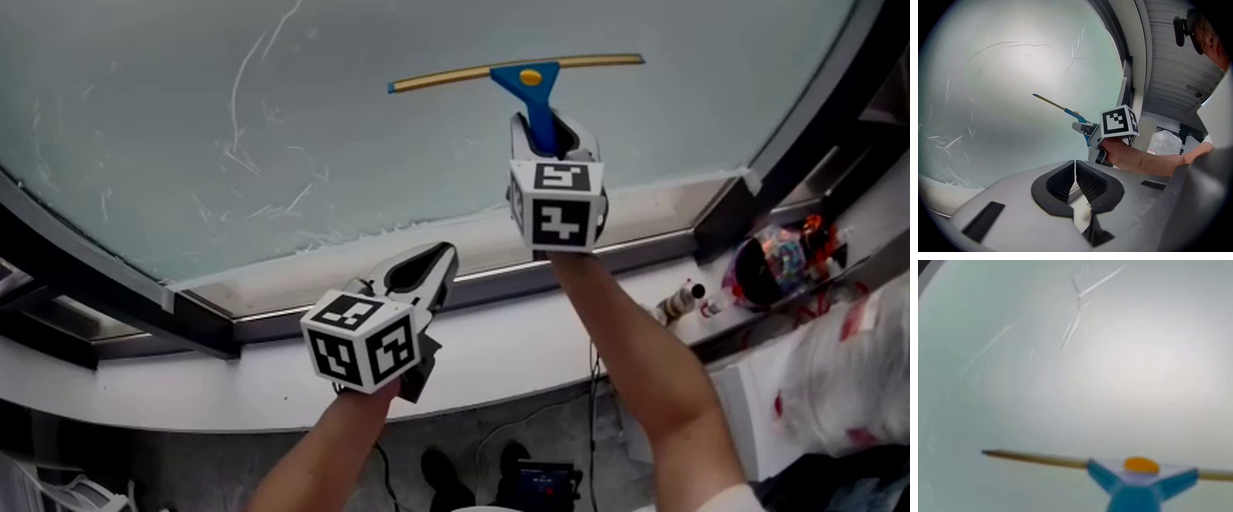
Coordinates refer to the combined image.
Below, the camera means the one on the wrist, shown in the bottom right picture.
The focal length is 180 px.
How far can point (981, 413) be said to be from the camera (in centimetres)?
24.5

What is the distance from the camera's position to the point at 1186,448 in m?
0.132

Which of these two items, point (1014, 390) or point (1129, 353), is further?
point (1014, 390)

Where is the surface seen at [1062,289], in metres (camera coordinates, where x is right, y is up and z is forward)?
(-0.023, 0.144, 0.281)

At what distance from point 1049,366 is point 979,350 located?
148mm

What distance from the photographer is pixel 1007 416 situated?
0.732 ft

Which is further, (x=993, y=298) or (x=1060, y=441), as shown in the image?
(x=993, y=298)

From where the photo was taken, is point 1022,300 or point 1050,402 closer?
point 1050,402

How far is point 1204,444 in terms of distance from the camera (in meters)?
0.127

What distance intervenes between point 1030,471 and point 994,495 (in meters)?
0.061

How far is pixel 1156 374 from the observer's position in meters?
0.172

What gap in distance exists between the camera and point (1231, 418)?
0.126 meters

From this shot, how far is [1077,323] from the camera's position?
0.782ft

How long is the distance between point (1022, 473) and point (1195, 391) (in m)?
0.199

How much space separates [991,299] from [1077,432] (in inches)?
12.71

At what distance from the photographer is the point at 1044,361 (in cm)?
23.3

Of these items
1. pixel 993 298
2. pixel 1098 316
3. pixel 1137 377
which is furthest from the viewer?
pixel 993 298

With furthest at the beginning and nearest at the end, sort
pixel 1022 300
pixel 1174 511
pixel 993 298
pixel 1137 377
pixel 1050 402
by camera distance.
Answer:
pixel 993 298 → pixel 1022 300 → pixel 1050 402 → pixel 1137 377 → pixel 1174 511

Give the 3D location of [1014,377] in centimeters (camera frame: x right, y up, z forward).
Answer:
(-7.7, 1.3, 24.3)

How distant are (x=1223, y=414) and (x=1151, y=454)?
80mm

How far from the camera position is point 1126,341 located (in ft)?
0.657

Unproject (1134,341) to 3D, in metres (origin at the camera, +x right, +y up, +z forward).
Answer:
(0.062, 0.050, 0.197)

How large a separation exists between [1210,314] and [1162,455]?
0.173 m
